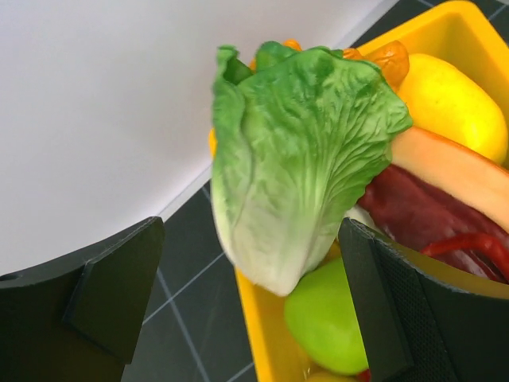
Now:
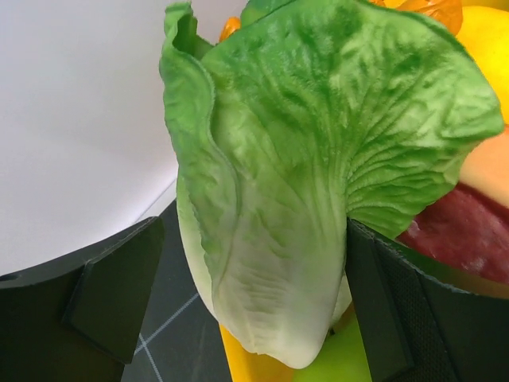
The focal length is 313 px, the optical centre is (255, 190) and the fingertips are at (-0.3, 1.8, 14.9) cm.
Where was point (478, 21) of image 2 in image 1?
[419, 64]
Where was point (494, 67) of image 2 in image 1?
[426, 93]
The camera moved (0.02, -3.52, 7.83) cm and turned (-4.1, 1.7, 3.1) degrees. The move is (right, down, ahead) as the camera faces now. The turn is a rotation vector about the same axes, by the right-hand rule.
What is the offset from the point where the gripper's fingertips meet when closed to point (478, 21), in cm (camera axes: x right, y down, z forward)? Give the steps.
In image 1: (419, 64)
Lens distortion: small
Without the rotation = (419, 64) rotated by (4.1, -1.7, -3.1) degrees = (405, 31)
Parallax in x = 405 − 478 = -73 px
Pixels from centre = 405 − 255 = 150 px
Depth = (focal length × move right − pixels from centre × move ahead) ÷ parallax = (313 × 0.02 − 150 × 7.83) ÷ (-73) = (6.26 − 1174.5) ÷ (-73) = -1168.24 ÷ (-73) = 16.0 cm
Right of the camera ≈ 11.6 cm
Down from the camera ≈ -8.8 cm
From the fingertips = (right, down, depth) − fingertips = (11.6, -8.8, 16.0) − (-0.3, 1.8, 14.9) = (11.9, -10.6, 1.1) cm
Between the fingers? no
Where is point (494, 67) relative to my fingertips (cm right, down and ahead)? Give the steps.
In image 1: (426, 93)
Lens distortion: small
Without the rotation = (426, 93) rotated by (4.1, -1.7, -3.1) degrees = (412, 61)
Parallax in x = 412 − 494 = -82 px
Pixels from centre = 412 − 255 = 157 px
Depth = (focal length × move right − pixels from centre × move ahead) ÷ parallax = (313 × 0.02 − 157 × 7.83) ÷ (-82) = (6.26 − 1229.31) ÷ (-82) = -1223.05 ÷ (-82) = 14.9 cm
Right of the camera ≈ 11.5 cm
Down from the camera ≈ -6.0 cm
From the fingertips = (right, down, depth) − fingertips = (11.5, -6.0, 14.9) − (-0.3, 1.8, 14.9) = (11.8, -7.8, 0.0) cm
Between the fingers? no
